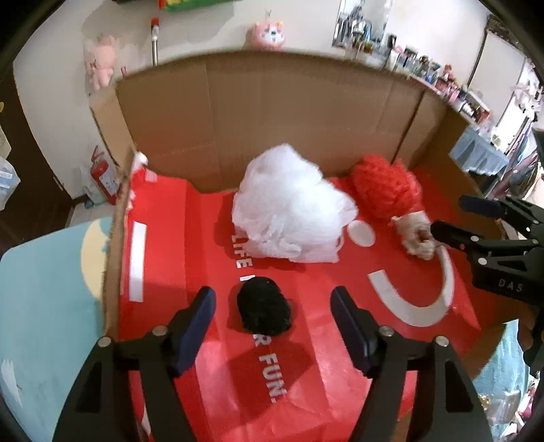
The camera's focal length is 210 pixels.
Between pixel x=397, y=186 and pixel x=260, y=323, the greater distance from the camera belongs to pixel x=397, y=186.
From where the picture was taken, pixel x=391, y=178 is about nineteen centimetres away.
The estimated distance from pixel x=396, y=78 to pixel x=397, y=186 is twelve centimetres.
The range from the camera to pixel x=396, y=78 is thirteen centimetres.
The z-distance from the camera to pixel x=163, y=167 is sixteen centimetres.
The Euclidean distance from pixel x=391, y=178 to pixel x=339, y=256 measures ten centimetres.
